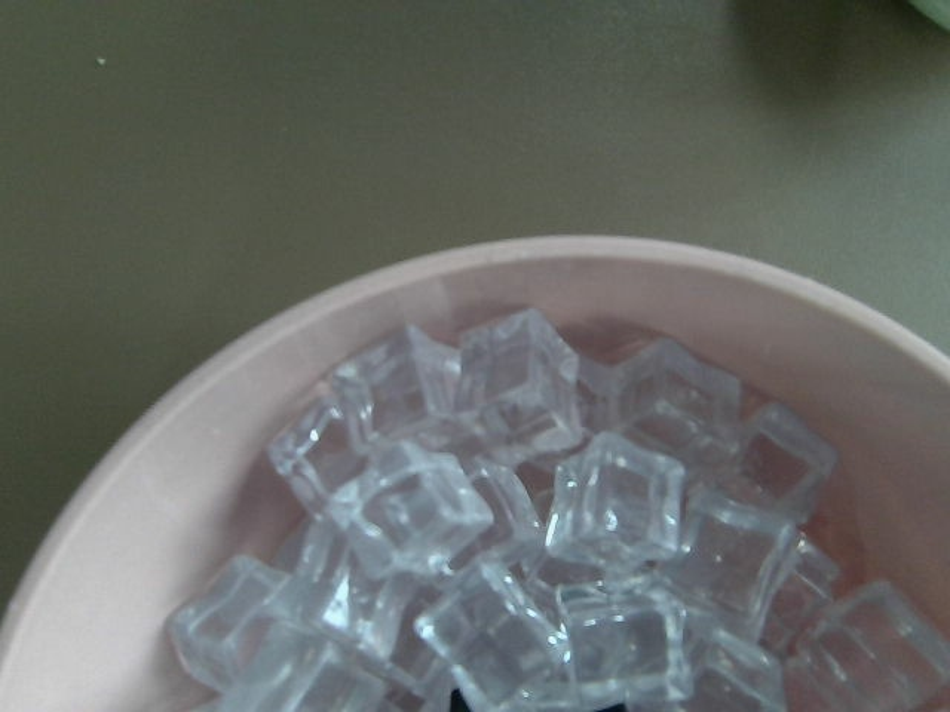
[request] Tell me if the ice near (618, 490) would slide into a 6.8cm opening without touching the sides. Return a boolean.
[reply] True
